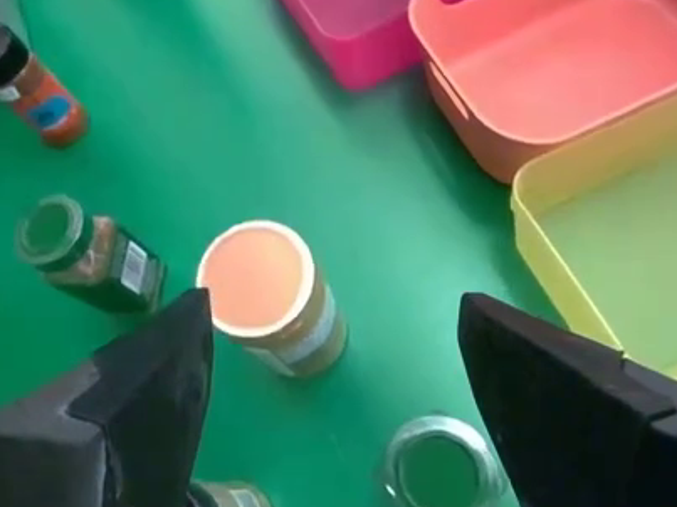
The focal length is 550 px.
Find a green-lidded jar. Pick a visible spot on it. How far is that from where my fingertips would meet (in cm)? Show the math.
Where the fingertips would meet: at (342, 313), depth: about 10.9 cm
Green-lidded jar: at (93, 261), depth: about 31.7 cm
Ahead = object depth - fingertip depth = 31.7 - 10.9 = 20.8 cm
Right of the fingertips: about -12.3 cm
Down from the fingertips: about 0.5 cm
Straight-line distance = sqrt(ahead^2 + right^2 + down^2) = sqrt(20.8^2 + (-12.3)^2 + 0.5^2) = 24.2 cm
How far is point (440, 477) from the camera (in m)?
0.207
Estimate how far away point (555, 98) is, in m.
0.381
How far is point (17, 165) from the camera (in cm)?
48.2
